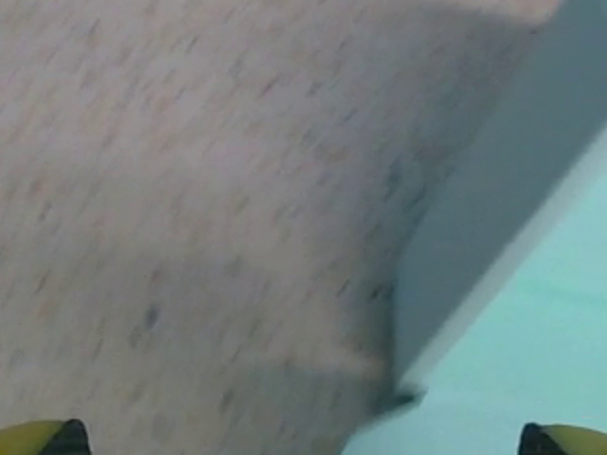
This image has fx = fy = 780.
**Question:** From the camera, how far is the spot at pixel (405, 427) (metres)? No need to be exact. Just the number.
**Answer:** 0.20

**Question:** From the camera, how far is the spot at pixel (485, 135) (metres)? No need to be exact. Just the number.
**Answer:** 0.19

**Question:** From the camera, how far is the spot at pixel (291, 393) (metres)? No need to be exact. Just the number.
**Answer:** 0.20

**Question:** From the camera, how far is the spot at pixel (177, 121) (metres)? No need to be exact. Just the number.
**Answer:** 0.23

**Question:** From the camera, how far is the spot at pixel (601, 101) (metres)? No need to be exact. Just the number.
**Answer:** 0.14

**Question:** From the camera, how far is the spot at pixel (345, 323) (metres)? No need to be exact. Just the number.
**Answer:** 0.22

